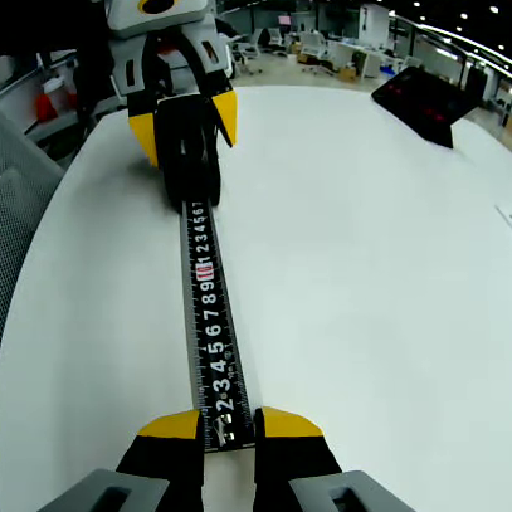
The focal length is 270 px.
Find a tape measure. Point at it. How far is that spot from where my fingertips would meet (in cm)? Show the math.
Where the fingertips would meet: at (237, 400), depth ≈ 12.5 cm
Tape measure: at (220, 393), depth ≈ 11.9 cm
Ahead = object depth - fingertip depth = 11.9 - 12.5 = -0.6 cm
Right of the fingertips ≈ -0.8 cm
Down from the fingertips ≈ -0.7 cm
Distance = √(ahead² + right² + down²) = √((-0.6)² + (-0.8)² + (-0.7)²) = 1.2 cm
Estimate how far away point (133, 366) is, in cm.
14.2
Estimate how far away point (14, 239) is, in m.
0.231
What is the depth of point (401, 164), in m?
0.261
